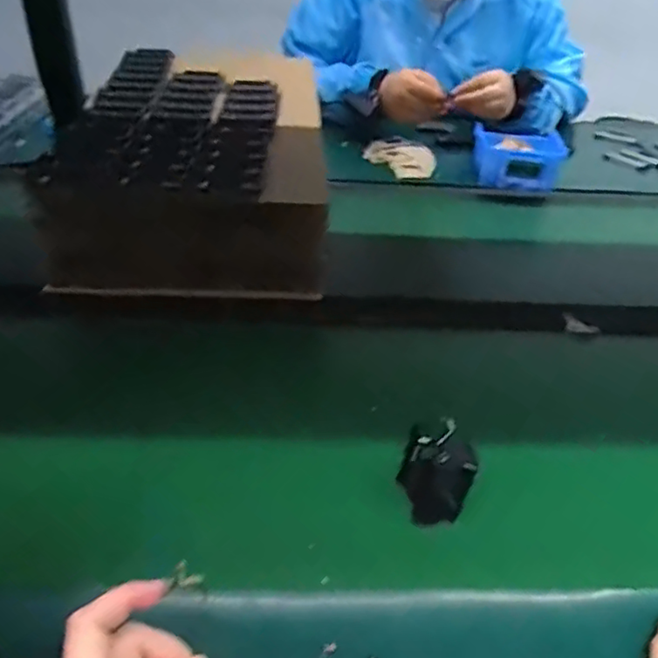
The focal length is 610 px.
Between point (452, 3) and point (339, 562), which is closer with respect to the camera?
point (339, 562)

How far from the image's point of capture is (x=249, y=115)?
2.608 ft

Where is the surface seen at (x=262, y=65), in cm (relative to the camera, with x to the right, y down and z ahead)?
(-9.4, -37.1, 86.2)

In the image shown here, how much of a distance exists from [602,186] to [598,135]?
1.024ft

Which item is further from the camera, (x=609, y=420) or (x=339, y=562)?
(x=609, y=420)

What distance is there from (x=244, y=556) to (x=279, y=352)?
28.3cm

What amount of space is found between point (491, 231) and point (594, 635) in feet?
2.356

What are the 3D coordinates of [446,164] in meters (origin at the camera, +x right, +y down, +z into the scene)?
(0.219, -0.306, 1.139)

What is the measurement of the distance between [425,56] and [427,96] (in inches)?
7.79

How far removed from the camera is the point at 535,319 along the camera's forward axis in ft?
2.269

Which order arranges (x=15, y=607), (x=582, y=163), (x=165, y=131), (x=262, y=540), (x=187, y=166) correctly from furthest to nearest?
(x=582, y=163) > (x=165, y=131) > (x=187, y=166) > (x=262, y=540) > (x=15, y=607)

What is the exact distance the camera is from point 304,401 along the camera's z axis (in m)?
0.797

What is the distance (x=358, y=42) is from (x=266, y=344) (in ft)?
2.225

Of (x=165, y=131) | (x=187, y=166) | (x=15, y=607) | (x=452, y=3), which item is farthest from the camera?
(x=452, y=3)

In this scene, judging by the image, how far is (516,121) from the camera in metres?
1.102

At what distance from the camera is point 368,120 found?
1.055m

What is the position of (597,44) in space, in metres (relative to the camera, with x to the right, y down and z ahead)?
(0.926, -0.980, 2.109)

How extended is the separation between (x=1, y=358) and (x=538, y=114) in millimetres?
953

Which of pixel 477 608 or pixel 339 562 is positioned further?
pixel 339 562

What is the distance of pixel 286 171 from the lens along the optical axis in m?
0.645

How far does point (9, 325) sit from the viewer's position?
73.6cm

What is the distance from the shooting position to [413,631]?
38.0 centimetres

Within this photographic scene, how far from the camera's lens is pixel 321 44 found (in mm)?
1129
